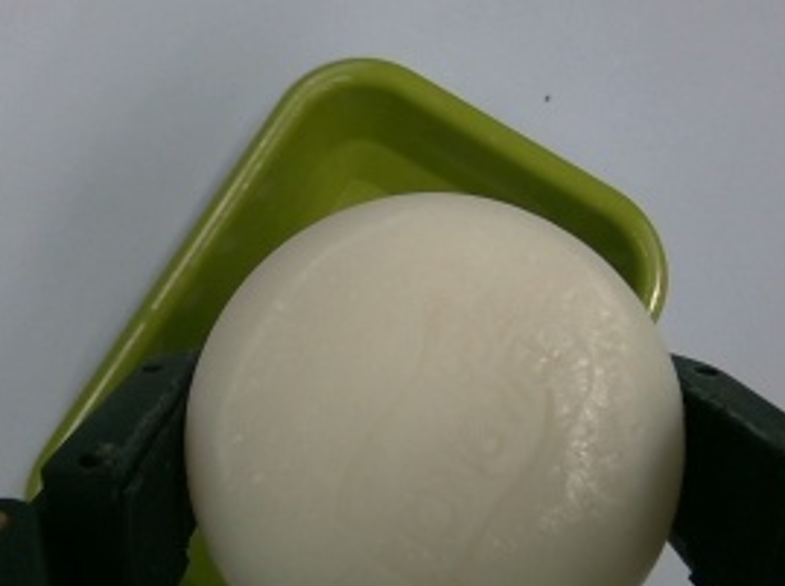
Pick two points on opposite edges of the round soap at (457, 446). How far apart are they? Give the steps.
Real size ≈ 6.1 cm
Edges: (188, 446), (681, 446)
Size in the image = 681 − 188 = 493 px
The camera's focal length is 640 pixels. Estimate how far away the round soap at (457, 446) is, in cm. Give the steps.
Depth = focal length × real size ÷ size in the image = 640 × 6.1 ÷ 493 = 7.9 cm
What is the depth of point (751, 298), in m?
0.172
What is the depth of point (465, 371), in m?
0.075
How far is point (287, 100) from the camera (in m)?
0.140
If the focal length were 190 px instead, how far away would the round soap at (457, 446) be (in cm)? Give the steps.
Depth = focal length × real size ÷ size in the image = 190 × 6.1 ÷ 493 = 2.4 cm
